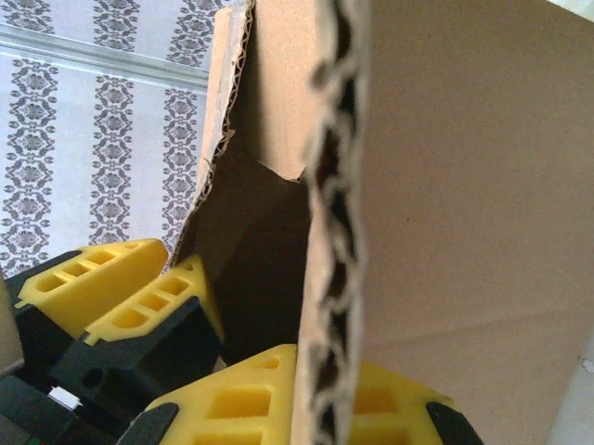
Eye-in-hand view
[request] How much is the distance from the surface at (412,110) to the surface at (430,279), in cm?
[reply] Best guess: 5.4 cm.
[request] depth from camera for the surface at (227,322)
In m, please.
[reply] Approximately 0.174 m.
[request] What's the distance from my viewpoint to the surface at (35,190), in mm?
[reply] Close to 665 mm.
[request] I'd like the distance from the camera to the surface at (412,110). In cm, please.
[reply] 10.1 cm from the camera.
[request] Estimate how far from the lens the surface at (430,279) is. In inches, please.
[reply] That's 4.7 in.
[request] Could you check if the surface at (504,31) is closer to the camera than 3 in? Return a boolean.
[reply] false
